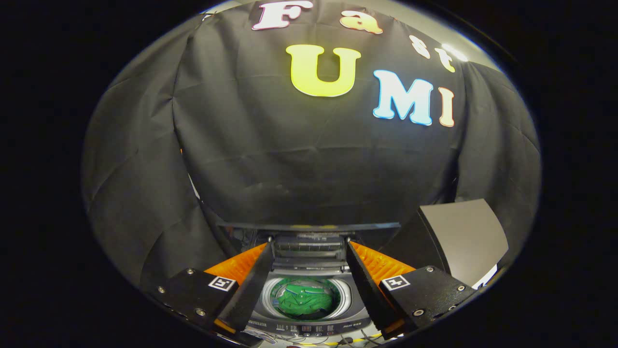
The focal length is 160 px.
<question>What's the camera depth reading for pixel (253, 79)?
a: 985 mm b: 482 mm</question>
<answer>b</answer>
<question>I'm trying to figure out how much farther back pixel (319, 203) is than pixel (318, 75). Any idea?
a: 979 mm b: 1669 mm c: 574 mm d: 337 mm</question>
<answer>d</answer>
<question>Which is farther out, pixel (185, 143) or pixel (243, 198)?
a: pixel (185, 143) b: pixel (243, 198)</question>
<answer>b</answer>
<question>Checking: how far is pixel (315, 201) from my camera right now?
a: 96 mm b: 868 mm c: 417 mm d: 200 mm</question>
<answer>b</answer>
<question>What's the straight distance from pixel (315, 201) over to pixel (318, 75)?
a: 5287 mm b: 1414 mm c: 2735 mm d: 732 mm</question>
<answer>d</answer>
